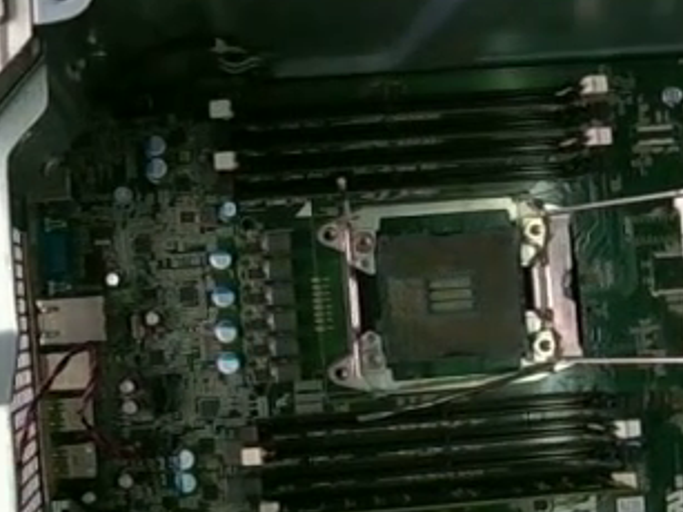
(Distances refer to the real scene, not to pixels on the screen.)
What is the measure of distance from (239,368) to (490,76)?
6.15 inches

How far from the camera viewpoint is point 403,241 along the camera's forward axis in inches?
14.23

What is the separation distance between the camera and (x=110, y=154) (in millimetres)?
346

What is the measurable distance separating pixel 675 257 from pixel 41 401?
0.261 meters

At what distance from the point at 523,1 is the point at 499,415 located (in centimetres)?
16.0

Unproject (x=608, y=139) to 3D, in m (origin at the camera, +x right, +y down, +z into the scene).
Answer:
(0.102, -0.045, 0.363)

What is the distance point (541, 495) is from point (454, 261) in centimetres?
9.9

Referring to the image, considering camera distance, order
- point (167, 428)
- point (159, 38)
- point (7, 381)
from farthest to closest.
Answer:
point (167, 428) → point (159, 38) → point (7, 381)

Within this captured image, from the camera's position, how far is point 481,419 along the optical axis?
36.3 centimetres

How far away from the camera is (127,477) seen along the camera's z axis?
32.9 cm

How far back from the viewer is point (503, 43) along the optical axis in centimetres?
34.7

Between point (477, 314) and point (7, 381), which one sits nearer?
point (7, 381)

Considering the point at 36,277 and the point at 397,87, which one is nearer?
the point at 36,277

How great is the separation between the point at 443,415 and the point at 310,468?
0.190 ft

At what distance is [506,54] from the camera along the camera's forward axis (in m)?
0.365

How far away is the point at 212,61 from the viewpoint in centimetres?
32.5

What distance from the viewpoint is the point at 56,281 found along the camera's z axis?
1.079 feet

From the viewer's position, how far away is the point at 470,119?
14.60 inches

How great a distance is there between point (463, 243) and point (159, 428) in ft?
0.469

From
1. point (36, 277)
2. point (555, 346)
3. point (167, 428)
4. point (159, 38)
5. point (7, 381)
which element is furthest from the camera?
point (555, 346)

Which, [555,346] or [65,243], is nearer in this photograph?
[65,243]

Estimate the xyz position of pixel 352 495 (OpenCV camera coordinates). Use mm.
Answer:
(4, 95, 351)

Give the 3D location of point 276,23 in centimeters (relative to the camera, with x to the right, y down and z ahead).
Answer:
(-2.1, -7.5, 28.8)
